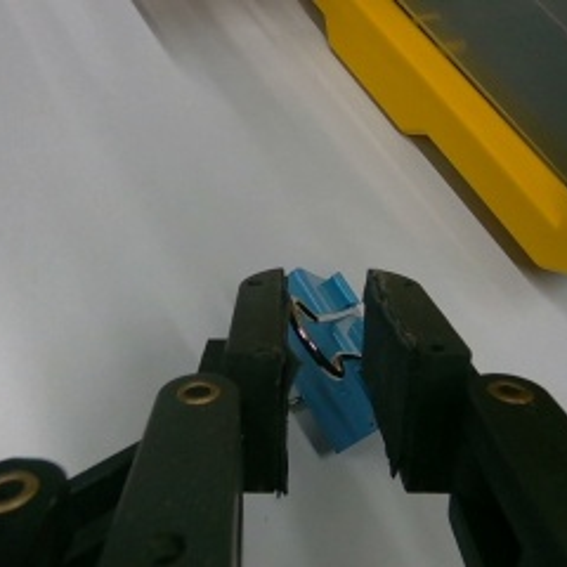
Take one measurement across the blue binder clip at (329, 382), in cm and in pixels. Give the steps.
Physical span ≈ 4.3 cm
Edge pixels: (316, 276), (338, 452)
Span in the image = √((338 − 316)² + (452 − 276)²) = 177 px
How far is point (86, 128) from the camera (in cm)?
15.7
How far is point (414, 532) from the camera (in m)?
0.121
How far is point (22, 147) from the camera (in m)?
0.149
